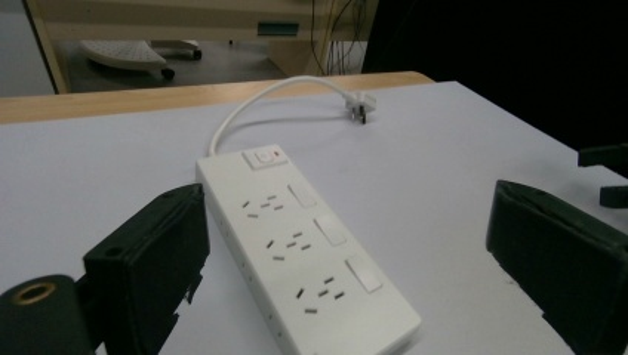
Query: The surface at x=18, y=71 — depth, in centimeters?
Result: 113.4
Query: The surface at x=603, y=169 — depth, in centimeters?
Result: 49.4
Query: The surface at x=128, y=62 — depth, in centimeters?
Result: 162.4
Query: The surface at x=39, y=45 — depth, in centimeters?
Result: 111.7
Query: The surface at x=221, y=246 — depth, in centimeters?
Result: 25.7
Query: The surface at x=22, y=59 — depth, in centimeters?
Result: 111.8
